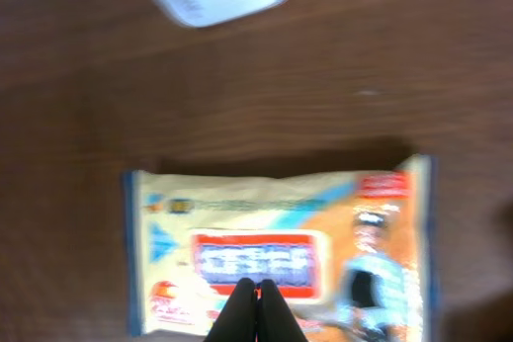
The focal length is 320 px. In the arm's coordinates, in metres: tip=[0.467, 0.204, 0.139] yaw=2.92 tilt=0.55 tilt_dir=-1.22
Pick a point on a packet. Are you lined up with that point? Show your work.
Packet: at (324, 231)
Spot straight below the gripper: (311, 237)
Offset right in the image ≈ 0.009 m
Offset up in the image ≈ 0.003 m
Image right, in the arm's axes = (cos(yaw), sin(yaw)) = (cos(2.92), sin(2.92)) = (-0.976, 0.220)
Image up, in the arm's axes = (-sin(yaw), cos(yaw)) = (-0.220, -0.976)
Move = offset right × image right + offset up × image up = 0.009 × (-0.976, 0.220) + 0.003 × (-0.220, -0.976) = (-0.009, -0.001) m
Goal = tip + move = (0.467, 0.204) + (-0.009, -0.001) = (0.458, 0.203) m
Distance to move = √((-0.009)² + (-0.001)²) = 0.009 m
Lined up (within 0.02 m)? 0.009 < 0.02, so yes
